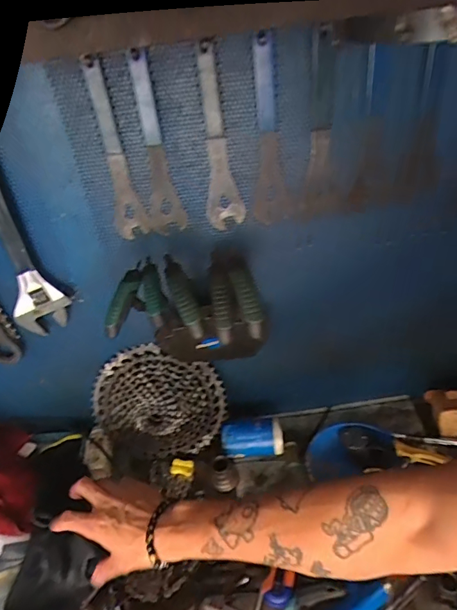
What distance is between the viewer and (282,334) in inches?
25.54

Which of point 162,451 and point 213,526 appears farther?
point 162,451

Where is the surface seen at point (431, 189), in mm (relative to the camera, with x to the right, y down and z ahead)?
(233, -133, 503)

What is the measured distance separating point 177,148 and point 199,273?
15.1 cm

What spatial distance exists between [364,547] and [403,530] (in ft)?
0.119

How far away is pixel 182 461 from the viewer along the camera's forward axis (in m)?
0.663

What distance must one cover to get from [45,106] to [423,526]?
0.498m

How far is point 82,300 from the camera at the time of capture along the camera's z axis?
1.880ft

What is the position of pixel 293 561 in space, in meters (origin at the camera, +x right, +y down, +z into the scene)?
(0.058, 0.226, 0.386)

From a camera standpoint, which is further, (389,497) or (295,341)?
(295,341)

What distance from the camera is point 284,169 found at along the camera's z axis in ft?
1.550

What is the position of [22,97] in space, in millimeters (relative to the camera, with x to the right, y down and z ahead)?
(-200, -202, 425)

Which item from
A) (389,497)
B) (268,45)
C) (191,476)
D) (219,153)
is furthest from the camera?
(191,476)

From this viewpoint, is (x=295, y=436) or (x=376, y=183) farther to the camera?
(x=295, y=436)

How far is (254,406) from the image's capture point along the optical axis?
0.721 metres

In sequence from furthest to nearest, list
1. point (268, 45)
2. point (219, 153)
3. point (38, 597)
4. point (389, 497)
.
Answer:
1. point (38, 597)
2. point (219, 153)
3. point (268, 45)
4. point (389, 497)

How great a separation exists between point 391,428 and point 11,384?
0.588 metres

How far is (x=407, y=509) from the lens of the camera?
0.337 metres

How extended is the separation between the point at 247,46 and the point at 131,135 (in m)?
0.141

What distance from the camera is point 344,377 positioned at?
702mm

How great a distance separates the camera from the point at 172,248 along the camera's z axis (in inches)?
20.73

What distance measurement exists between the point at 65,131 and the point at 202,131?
14.0 cm

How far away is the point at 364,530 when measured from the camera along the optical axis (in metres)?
0.351
